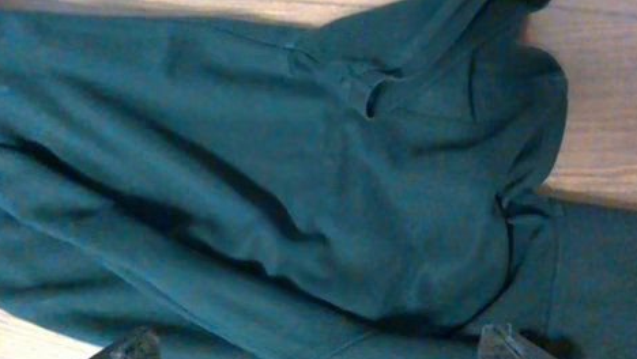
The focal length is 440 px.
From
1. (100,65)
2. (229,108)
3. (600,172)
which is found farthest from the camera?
(100,65)

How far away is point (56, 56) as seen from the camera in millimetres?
356

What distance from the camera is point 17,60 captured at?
0.362m

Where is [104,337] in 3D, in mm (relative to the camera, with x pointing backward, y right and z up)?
(-332, -165, -122)

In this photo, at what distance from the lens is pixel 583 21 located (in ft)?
0.947

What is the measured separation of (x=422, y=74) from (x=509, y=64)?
0.056 metres

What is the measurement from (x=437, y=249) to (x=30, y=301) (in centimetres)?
32.1

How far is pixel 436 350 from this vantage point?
0.902ft

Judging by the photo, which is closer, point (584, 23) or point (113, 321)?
point (584, 23)

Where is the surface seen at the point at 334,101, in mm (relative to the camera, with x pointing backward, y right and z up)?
(-313, 11, 55)

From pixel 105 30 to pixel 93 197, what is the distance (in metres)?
0.134

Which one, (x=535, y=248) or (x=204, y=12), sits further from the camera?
(x=204, y=12)

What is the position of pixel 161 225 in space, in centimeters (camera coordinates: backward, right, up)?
(-33.2, -11.9, -3.5)

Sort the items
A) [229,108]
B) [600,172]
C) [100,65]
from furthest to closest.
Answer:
[100,65]
[229,108]
[600,172]

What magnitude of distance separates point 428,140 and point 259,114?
0.400ft

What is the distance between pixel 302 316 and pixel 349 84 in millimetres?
160

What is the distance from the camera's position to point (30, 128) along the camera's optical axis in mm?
357

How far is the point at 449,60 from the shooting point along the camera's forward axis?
292mm

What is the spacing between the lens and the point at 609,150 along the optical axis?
0.274 m

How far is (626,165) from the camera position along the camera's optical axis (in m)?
0.271

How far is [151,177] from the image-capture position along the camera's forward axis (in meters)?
0.335

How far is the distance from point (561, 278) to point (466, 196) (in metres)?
0.076

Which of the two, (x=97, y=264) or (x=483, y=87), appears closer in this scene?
(x=483, y=87)
